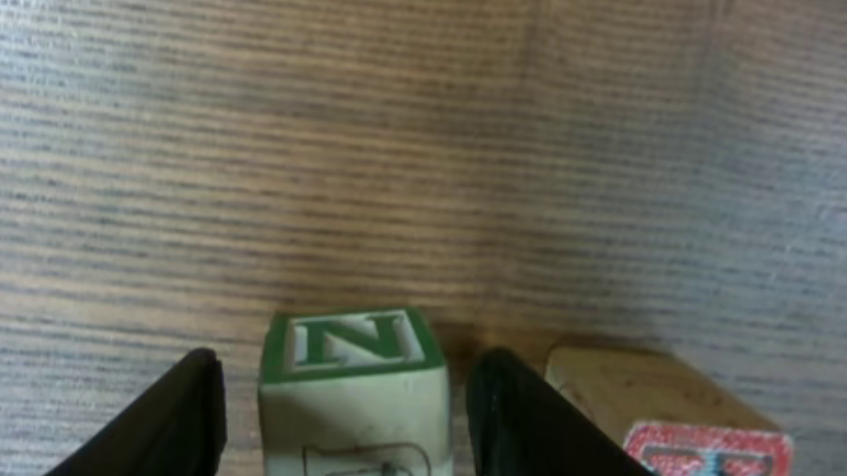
> how much do we translate the arm in the plane normal to the approach direction to target the whitish letter cube at pixel <351, 378>
[millimetres] Return JSON. Positive means left and down.
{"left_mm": 0, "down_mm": -4}
